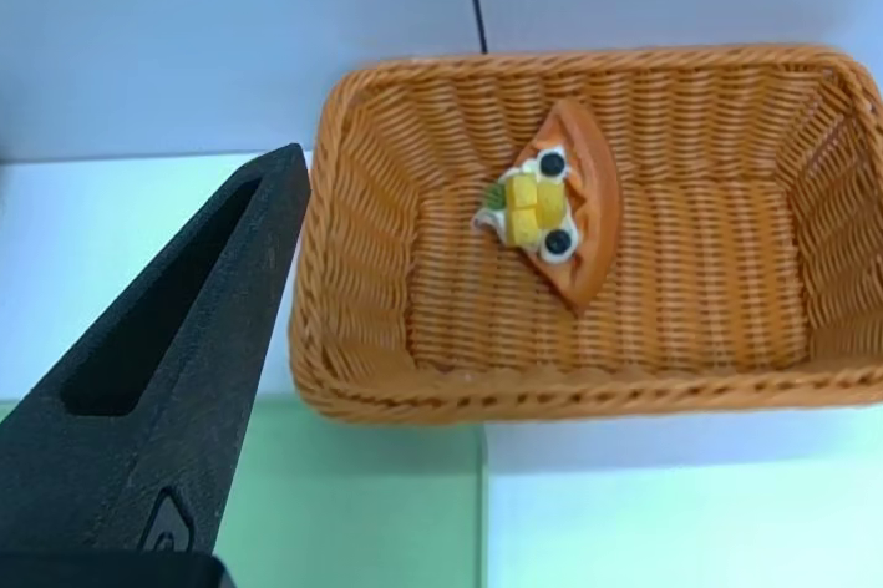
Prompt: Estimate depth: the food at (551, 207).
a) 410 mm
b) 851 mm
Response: a)

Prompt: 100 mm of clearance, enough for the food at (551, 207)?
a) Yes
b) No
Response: a)

